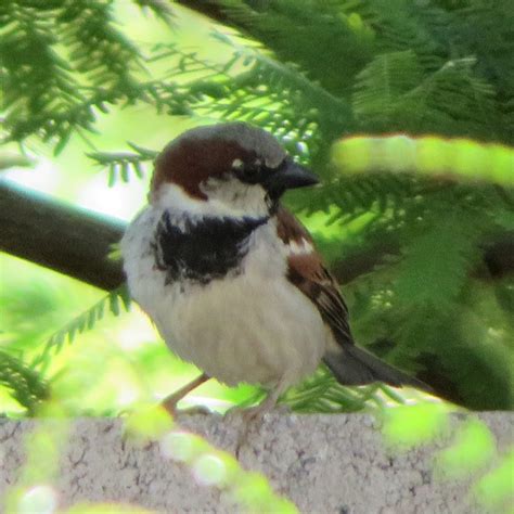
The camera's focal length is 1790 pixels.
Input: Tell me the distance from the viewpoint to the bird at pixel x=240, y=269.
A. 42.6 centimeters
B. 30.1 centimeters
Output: A.
